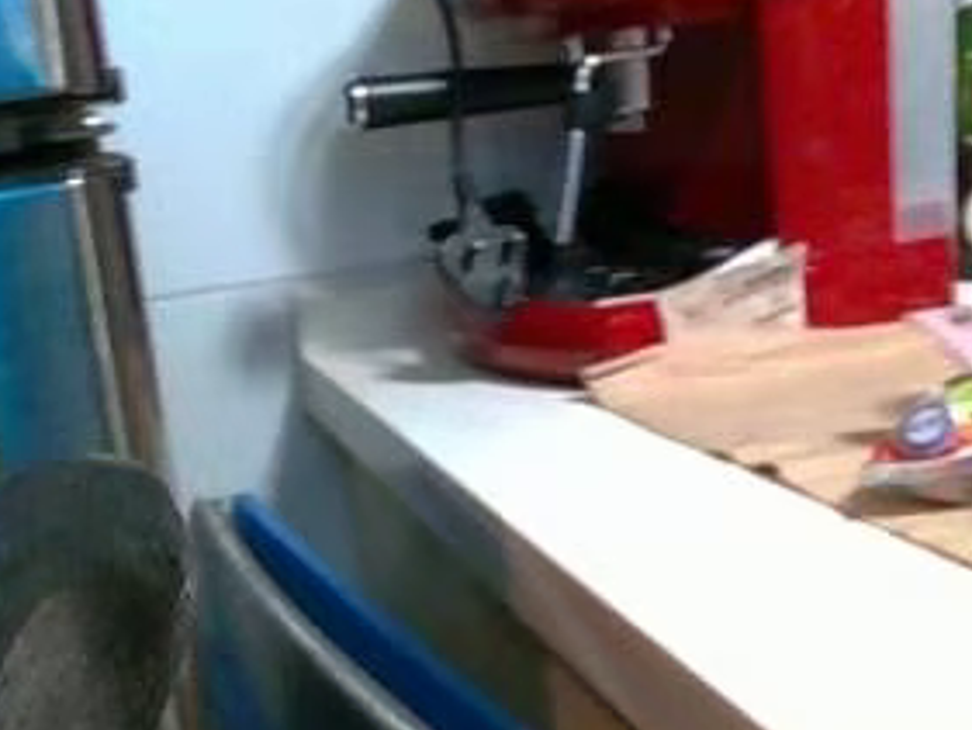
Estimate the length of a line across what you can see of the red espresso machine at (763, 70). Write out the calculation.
Real size ~ 25.2 cm
Opposite edges: (448, 68), (949, 72)
Apparent size = sqrt((949 - 448)**2 + (72 - 68)**2) = 501 px
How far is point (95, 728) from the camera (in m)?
0.083
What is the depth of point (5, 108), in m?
0.227
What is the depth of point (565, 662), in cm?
45.2
